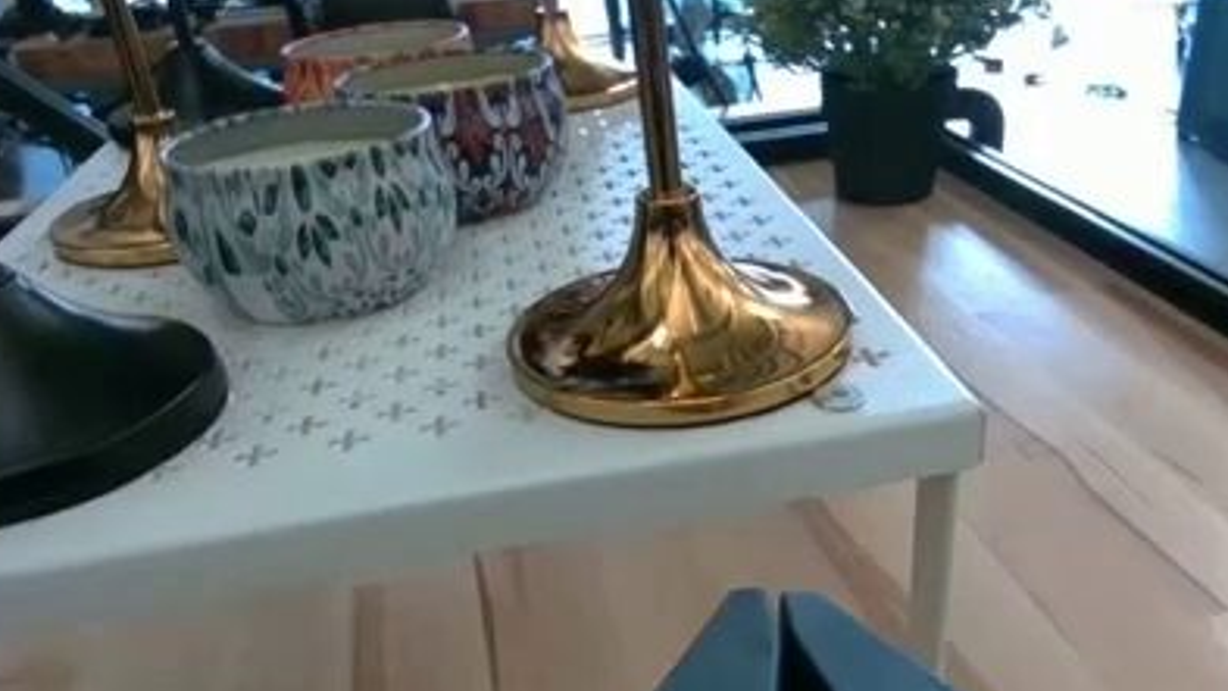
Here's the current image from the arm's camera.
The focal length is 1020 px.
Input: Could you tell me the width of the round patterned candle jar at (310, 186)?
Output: 5.5 cm
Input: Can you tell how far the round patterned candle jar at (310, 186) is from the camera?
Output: 19.4 cm
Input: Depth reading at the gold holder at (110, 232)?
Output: 25.9 cm
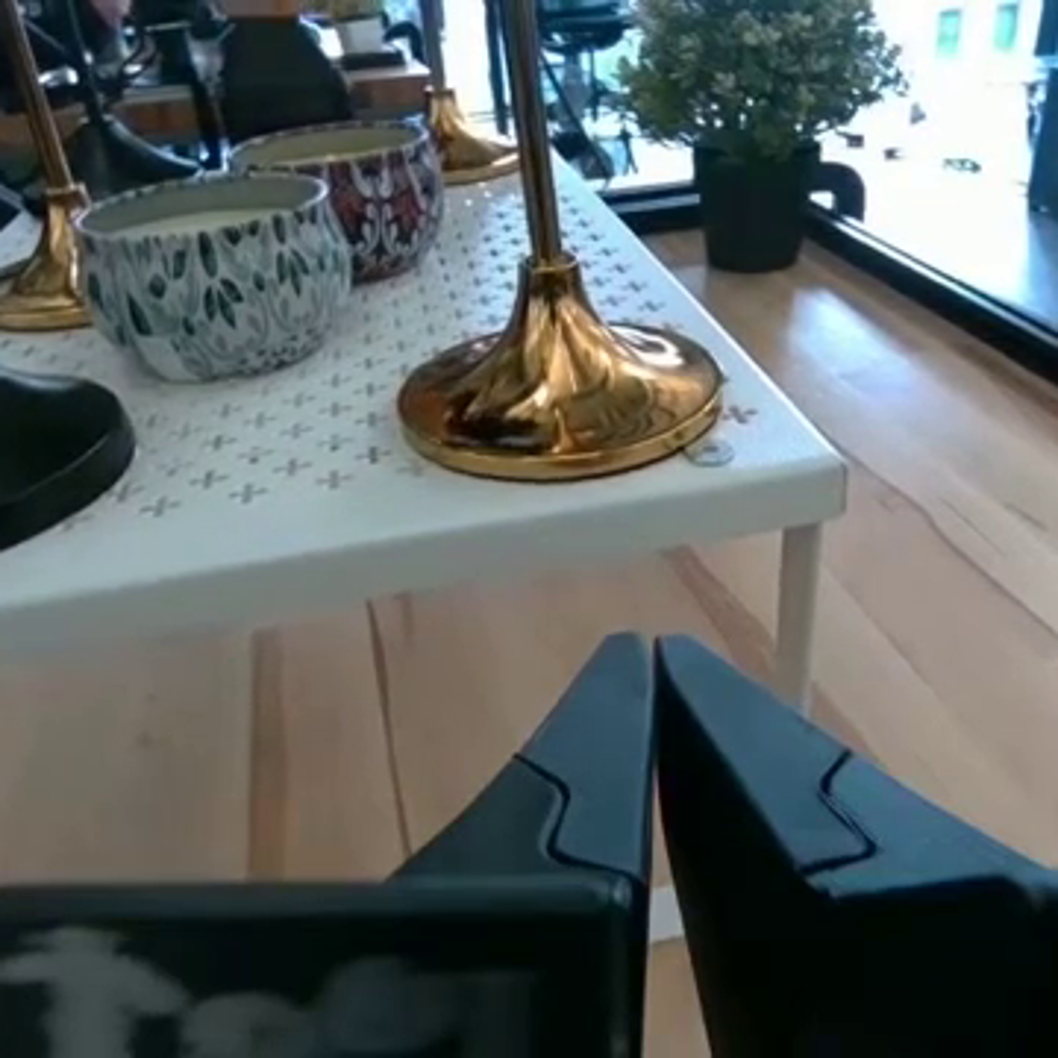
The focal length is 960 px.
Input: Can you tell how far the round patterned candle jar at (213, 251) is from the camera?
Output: 19.4 cm
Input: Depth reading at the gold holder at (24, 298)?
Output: 25.9 cm
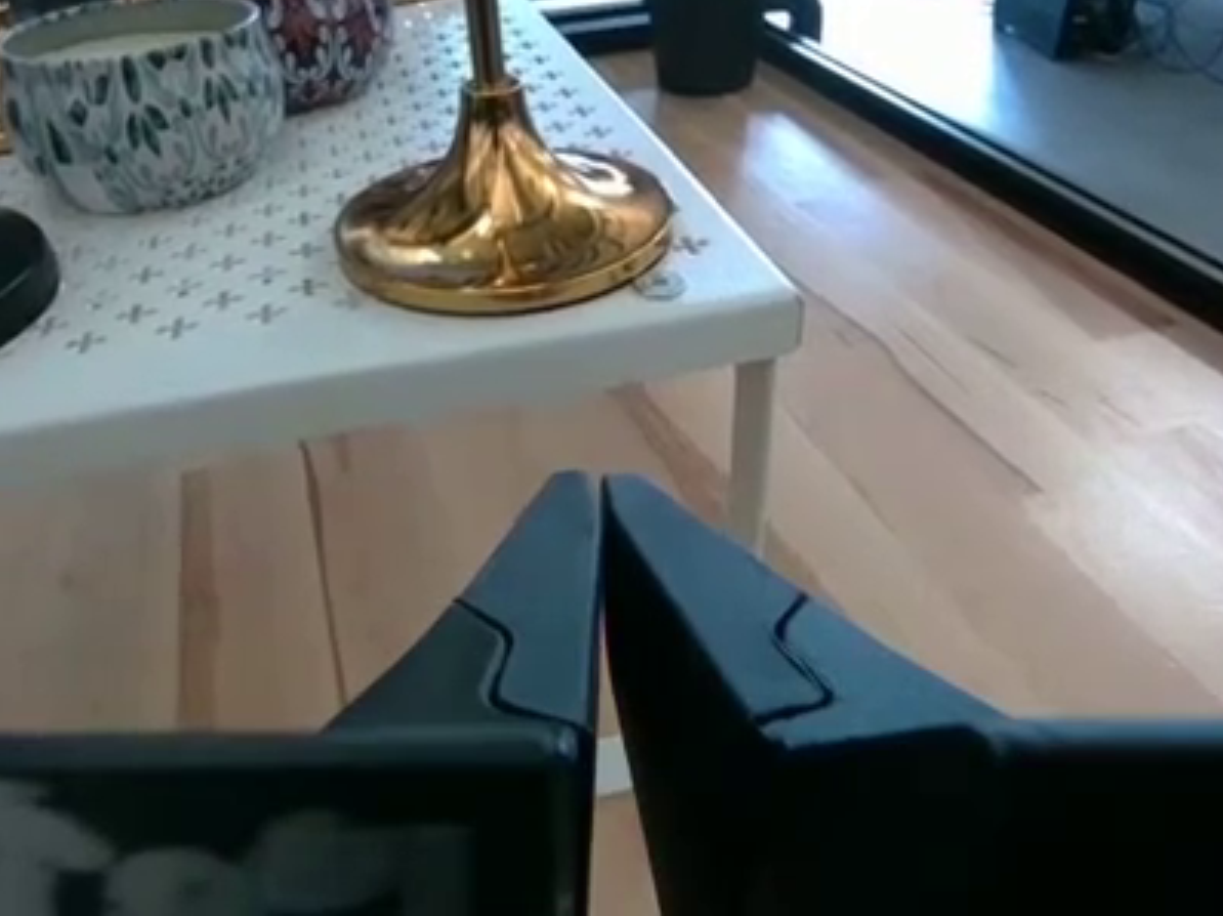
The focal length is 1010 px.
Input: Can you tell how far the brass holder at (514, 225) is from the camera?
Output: 17.6 cm
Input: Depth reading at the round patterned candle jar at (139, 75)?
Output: 19.4 cm
